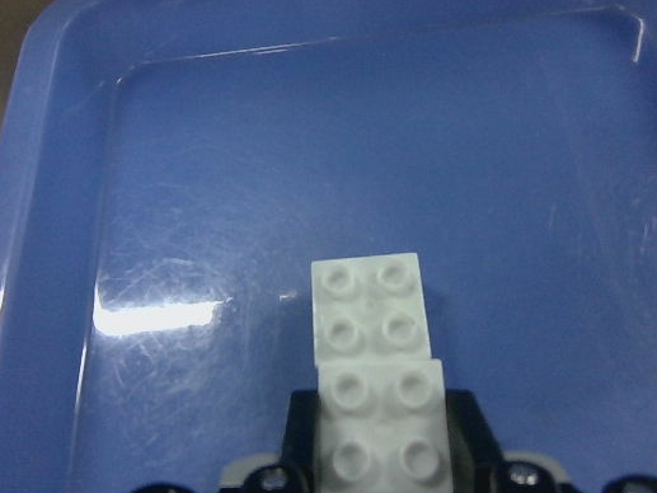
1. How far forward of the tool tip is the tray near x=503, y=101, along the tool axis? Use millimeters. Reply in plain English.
The forward offset of the tray near x=503, y=101 from the gripper's fingertips along the tool axis is 78 millimeters.
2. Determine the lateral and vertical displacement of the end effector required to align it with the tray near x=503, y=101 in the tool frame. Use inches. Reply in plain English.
Aligning the claw with the tray near x=503, y=101 in the gripper frame takes 2.0 inches right and 3.7 inches up.
